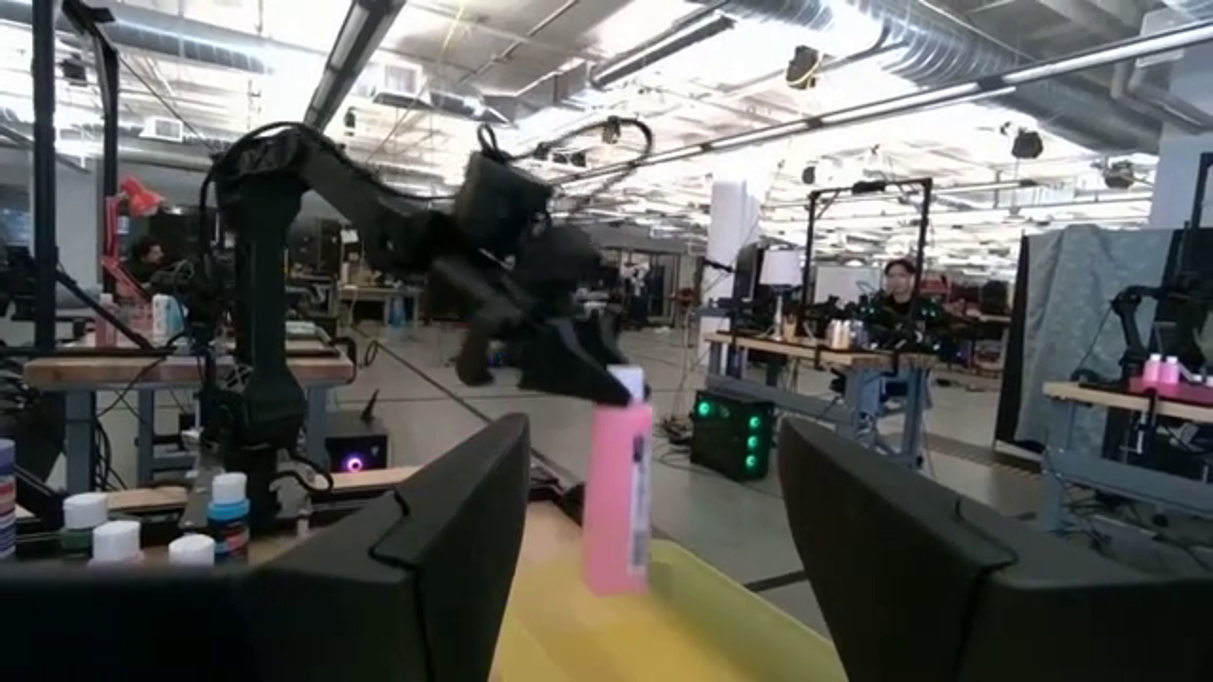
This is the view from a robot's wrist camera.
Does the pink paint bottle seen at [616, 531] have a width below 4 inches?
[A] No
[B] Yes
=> B
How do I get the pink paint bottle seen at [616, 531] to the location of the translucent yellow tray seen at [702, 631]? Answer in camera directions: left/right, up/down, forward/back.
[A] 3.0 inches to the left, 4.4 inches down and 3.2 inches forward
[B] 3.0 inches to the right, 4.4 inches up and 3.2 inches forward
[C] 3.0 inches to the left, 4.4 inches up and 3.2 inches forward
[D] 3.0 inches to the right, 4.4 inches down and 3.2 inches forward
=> D
